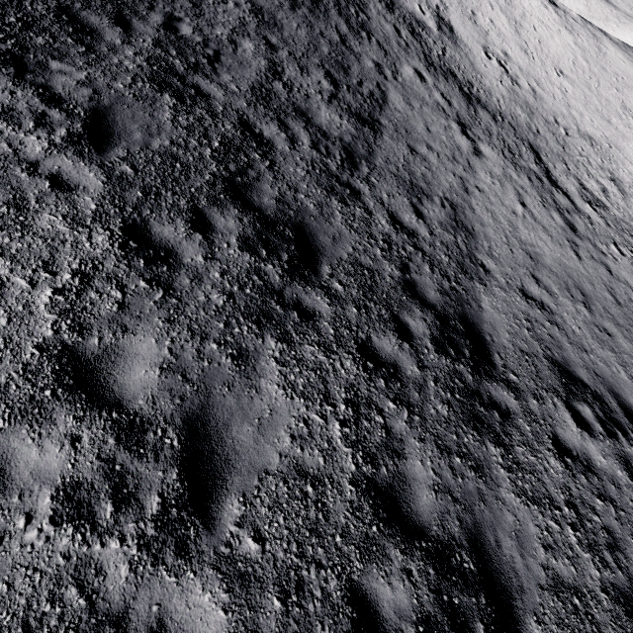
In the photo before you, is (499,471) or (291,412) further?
(499,471)

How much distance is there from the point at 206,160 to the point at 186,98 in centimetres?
189

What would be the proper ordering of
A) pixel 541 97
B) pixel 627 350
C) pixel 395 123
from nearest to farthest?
pixel 627 350, pixel 395 123, pixel 541 97

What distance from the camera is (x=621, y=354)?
858 centimetres

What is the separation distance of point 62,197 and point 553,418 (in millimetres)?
9332

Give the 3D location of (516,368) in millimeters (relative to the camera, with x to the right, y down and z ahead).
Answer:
(4262, 1105, 6734)

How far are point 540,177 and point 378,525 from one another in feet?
51.7

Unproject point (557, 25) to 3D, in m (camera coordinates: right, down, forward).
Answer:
(17.26, -20.88, 22.69)

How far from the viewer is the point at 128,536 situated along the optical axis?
3.12 metres

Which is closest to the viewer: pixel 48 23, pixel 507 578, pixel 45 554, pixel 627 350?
pixel 45 554

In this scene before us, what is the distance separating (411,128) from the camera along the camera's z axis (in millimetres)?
11219

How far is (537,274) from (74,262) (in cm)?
1106

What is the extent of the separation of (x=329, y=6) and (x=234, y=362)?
15.7m

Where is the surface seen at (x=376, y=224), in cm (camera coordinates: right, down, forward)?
(144, -222, 761)

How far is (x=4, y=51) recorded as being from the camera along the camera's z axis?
552cm

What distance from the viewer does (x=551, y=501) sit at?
16.9ft

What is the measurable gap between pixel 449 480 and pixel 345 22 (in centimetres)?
1658

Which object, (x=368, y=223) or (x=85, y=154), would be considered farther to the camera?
(x=368, y=223)

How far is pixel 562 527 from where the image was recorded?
4965mm

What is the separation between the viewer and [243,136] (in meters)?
7.10

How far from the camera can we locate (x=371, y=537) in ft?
12.8

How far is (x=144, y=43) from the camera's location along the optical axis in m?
7.17
